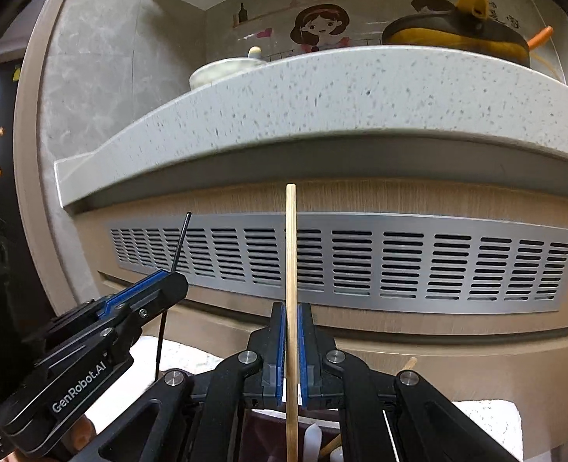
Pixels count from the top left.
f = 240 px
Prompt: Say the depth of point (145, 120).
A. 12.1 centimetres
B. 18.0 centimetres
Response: B

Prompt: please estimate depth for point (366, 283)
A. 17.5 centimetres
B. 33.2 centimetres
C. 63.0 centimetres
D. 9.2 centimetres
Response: A

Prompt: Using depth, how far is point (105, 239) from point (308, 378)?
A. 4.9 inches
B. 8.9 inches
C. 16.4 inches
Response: C

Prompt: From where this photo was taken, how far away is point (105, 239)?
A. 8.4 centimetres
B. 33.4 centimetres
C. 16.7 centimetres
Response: B

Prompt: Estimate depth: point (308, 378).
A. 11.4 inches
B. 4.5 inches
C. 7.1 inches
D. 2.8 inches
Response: D

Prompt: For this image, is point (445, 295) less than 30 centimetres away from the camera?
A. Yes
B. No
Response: A

